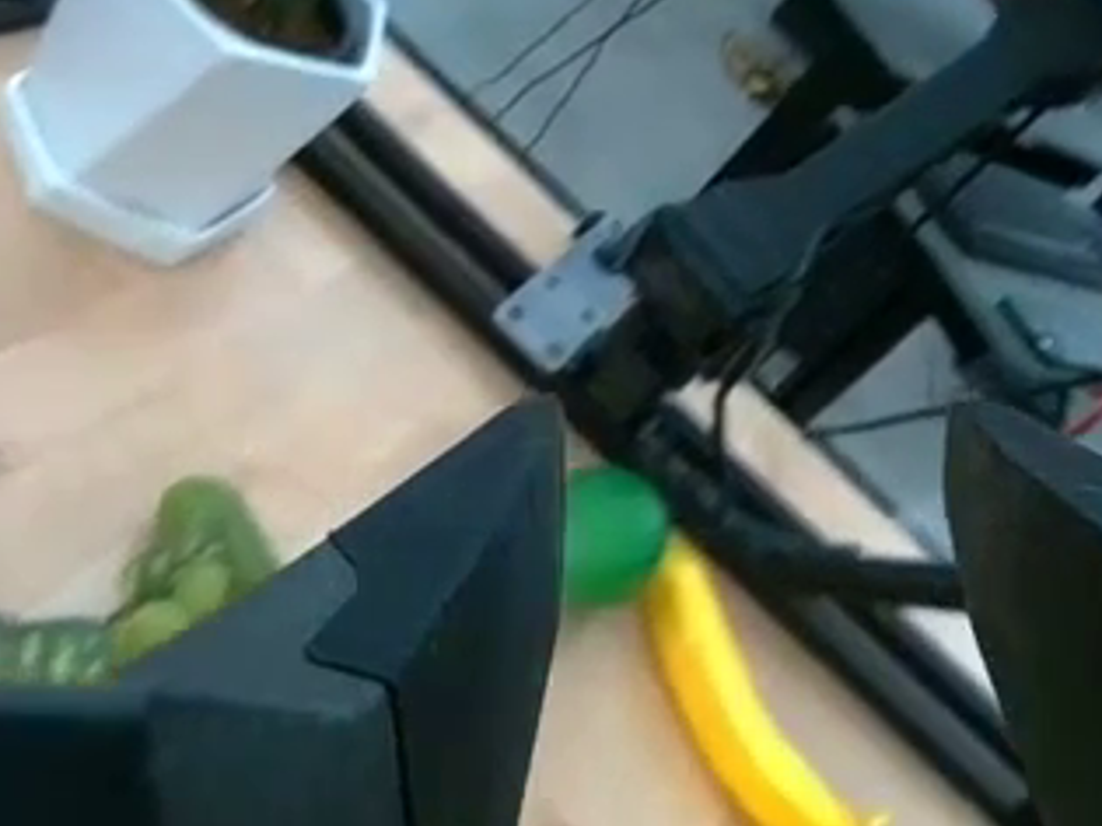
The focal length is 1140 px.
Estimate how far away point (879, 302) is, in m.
1.77
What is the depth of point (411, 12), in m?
2.76
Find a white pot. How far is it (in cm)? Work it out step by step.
Location: (166, 113)
Opposite edges: (58, 0), (298, 150)
Span in pixels = √((298 − 58)² + (150 − 0)²) = 283 px
True span ≈ 11.8 cm
Distance = focal length × true span / span in pixels = 1140 × 11.8 / 283 = 47.5 cm
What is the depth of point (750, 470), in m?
0.70
